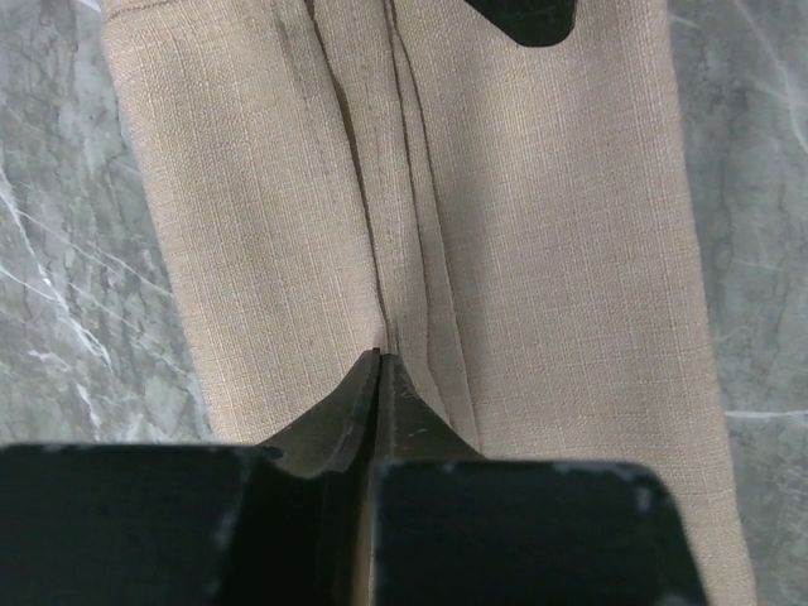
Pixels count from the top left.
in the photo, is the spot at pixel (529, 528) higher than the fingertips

no

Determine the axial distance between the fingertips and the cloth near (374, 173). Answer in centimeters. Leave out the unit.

4.2

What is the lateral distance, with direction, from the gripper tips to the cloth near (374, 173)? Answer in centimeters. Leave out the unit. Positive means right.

-0.3

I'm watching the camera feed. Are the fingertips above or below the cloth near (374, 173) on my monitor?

below

